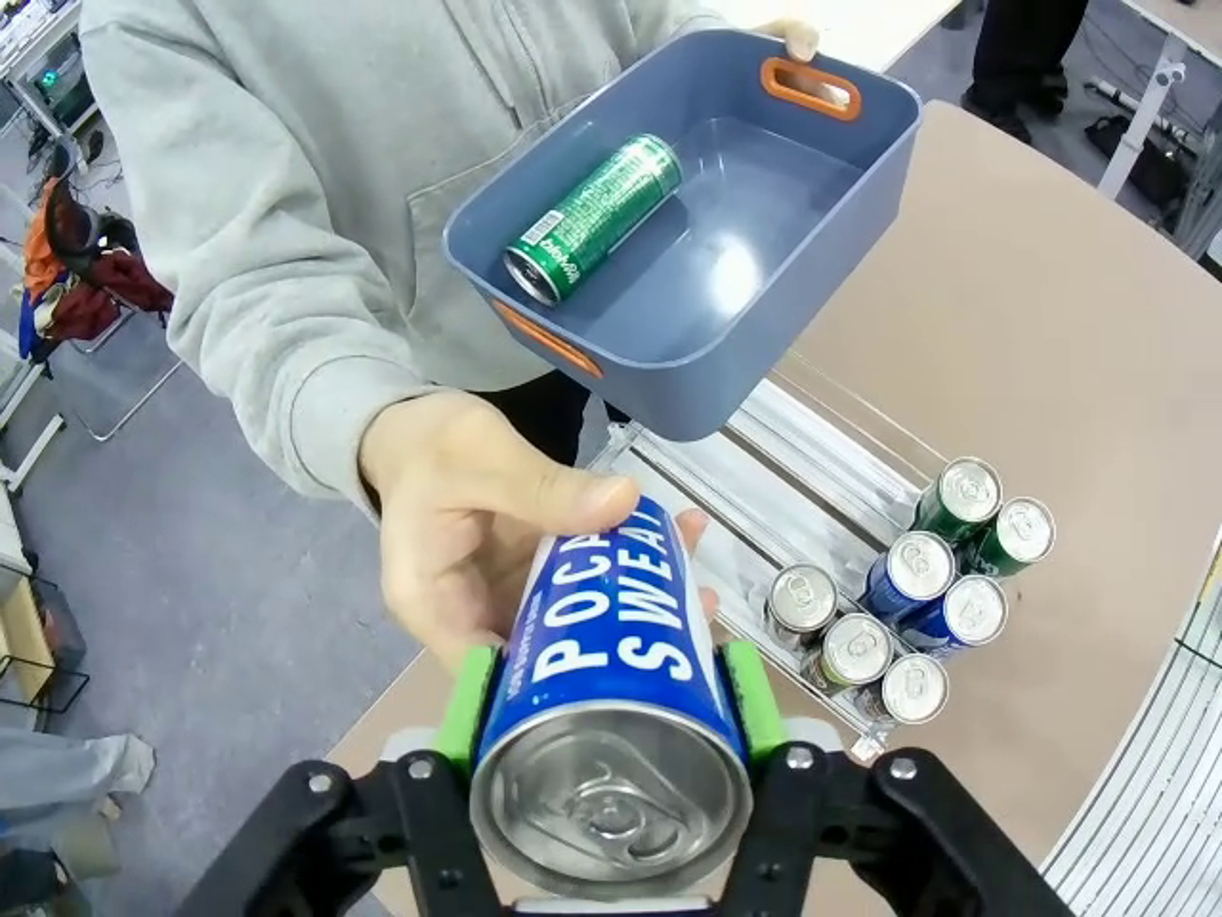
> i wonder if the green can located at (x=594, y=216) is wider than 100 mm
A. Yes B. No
B
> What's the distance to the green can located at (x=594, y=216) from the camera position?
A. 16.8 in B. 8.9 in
A
